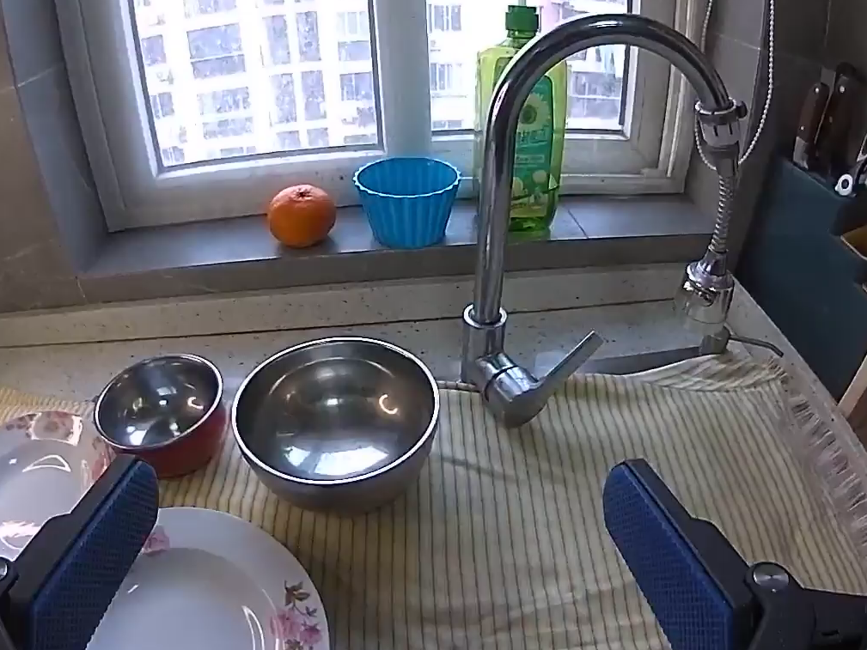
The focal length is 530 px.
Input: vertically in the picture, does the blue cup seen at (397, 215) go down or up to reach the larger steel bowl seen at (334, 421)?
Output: down
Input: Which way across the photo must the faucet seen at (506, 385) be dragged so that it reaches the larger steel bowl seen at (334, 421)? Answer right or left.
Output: left
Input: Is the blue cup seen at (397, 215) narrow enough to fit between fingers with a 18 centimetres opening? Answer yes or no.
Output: yes
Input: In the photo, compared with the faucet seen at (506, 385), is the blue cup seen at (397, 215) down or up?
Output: up
